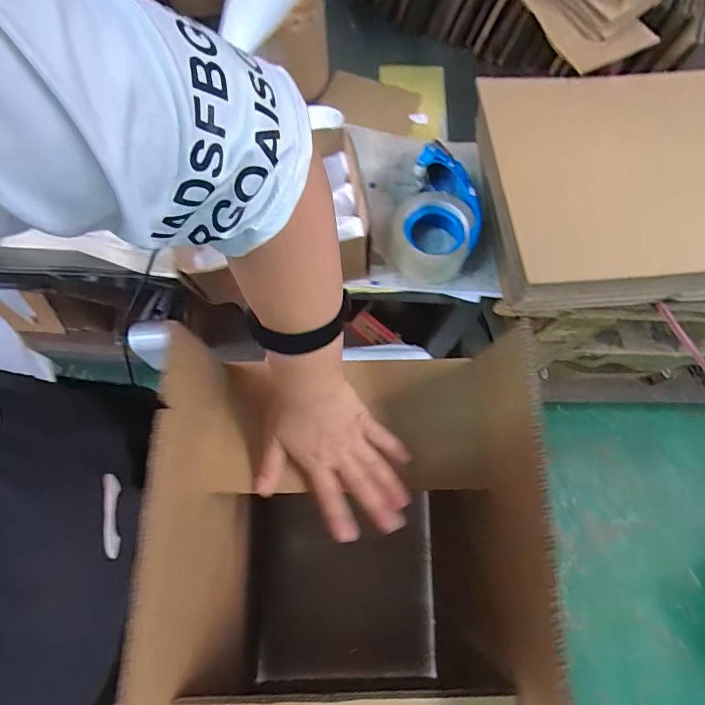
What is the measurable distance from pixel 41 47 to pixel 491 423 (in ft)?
1.283

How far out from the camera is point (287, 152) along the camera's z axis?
227 mm

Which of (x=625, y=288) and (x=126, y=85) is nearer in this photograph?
(x=126, y=85)

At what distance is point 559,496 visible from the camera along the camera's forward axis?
1.194m

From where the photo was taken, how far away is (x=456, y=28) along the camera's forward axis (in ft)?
2.134

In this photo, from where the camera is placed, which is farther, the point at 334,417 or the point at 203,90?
the point at 334,417

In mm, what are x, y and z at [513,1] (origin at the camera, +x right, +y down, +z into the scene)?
(206, -448, 575)

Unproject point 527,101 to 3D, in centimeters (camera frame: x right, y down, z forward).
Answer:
(19.8, -28.2, 50.8)

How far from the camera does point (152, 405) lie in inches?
13.37

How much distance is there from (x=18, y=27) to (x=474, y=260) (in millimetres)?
515

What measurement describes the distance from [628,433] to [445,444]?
1141 millimetres

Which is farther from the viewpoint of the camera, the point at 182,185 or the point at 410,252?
the point at 410,252

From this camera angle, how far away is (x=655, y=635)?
4.103 ft

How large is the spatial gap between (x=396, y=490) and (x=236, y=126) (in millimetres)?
329

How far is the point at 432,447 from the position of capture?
43.6 cm

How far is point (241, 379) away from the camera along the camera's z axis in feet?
1.599

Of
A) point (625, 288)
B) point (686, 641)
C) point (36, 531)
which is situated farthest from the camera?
point (686, 641)

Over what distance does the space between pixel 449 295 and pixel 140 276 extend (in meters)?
0.387

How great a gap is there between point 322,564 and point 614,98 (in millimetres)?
732

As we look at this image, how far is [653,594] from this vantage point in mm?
1238

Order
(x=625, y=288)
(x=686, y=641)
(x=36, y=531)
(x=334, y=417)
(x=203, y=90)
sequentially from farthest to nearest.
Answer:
(x=686, y=641) → (x=625, y=288) → (x=334, y=417) → (x=36, y=531) → (x=203, y=90)

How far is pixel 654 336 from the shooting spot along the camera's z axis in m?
0.785

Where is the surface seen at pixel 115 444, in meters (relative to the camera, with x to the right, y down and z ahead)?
(-0.152, 0.059, 0.290)
